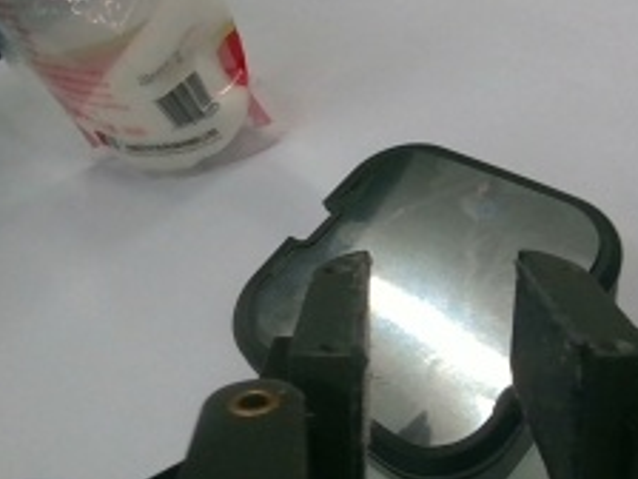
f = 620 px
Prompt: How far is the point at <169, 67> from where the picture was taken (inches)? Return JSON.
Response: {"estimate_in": 11.1}

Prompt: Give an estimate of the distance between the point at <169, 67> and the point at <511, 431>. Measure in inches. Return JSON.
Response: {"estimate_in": 8.9}

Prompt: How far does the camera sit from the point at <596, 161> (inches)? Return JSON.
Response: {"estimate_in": 10.0}

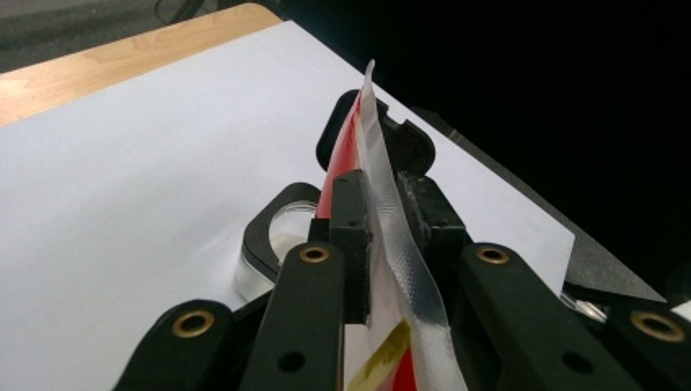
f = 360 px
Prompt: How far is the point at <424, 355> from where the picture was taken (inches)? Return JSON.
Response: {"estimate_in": 3.0}

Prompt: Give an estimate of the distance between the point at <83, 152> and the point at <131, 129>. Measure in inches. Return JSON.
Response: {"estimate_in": 1.8}

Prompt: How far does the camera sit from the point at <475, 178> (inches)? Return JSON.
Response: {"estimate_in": 18.0}

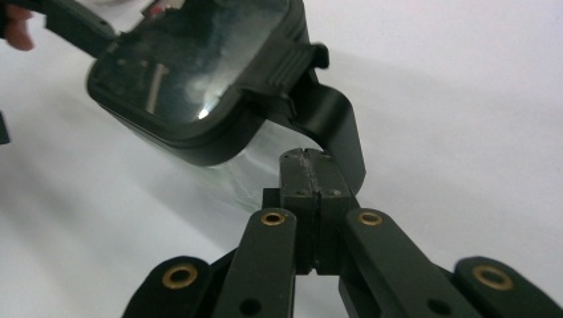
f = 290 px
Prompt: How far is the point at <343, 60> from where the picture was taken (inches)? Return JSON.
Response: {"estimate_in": 8.0}

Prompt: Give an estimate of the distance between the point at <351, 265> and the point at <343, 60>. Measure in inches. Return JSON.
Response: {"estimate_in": 6.5}

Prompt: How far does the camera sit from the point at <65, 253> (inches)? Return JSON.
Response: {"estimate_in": 7.2}

